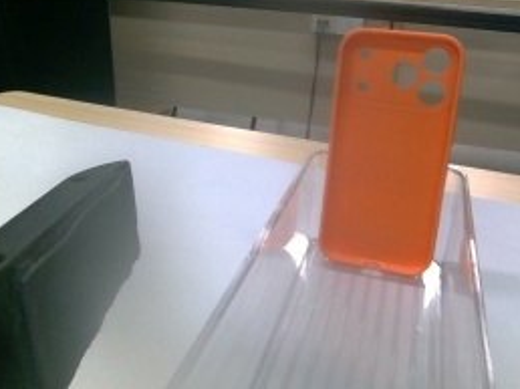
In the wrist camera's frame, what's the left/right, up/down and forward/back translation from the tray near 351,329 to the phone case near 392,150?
right by 0.029 m, up by 0.101 m, forward by 0.033 m
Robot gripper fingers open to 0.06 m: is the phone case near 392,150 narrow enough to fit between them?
no
